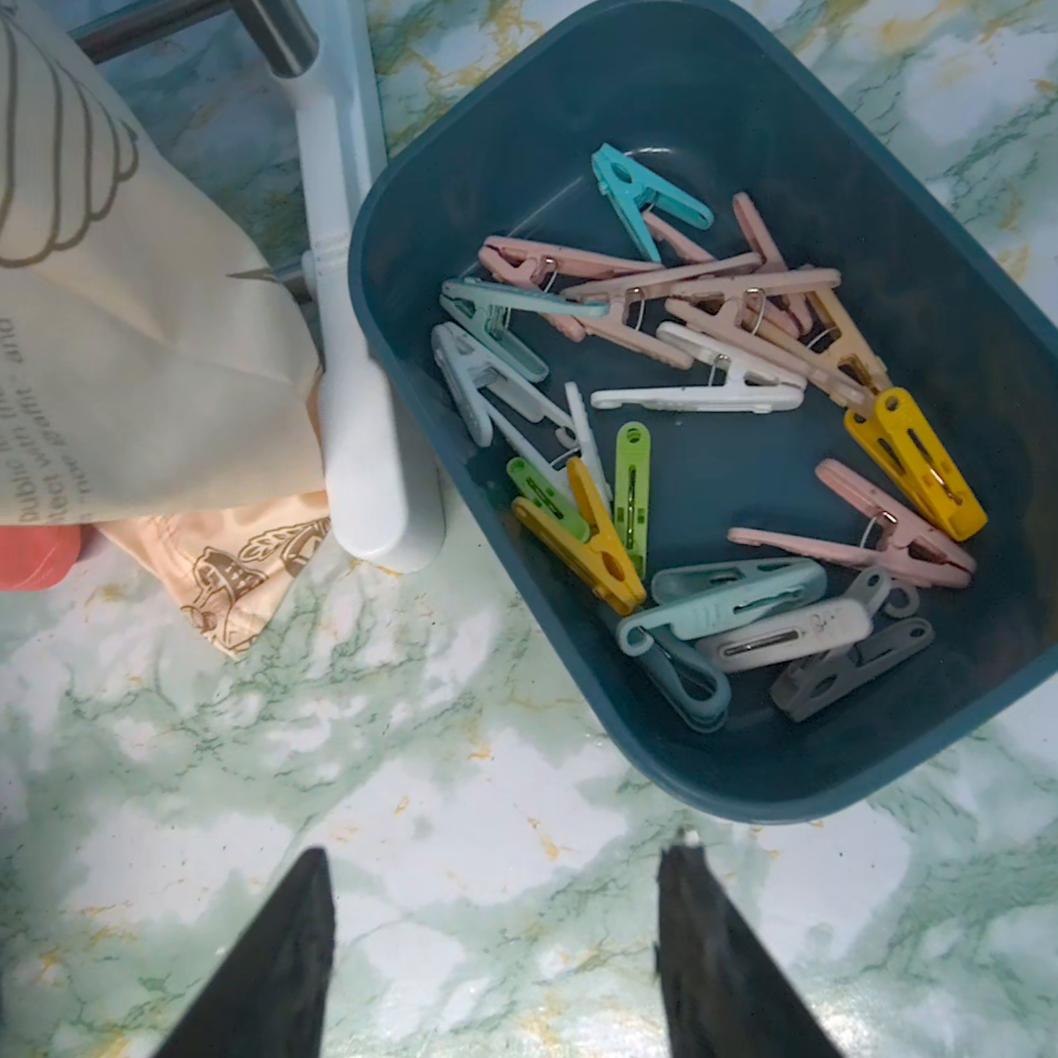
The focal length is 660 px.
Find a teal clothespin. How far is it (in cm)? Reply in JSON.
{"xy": [633, 187], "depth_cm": 26.7}
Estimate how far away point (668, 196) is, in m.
0.267
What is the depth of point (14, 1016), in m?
0.282
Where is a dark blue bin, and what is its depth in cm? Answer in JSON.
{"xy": [660, 71], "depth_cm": 26.2}
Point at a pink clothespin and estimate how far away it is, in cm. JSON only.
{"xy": [917, 555], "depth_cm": 23.3}
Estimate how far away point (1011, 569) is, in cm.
21.7
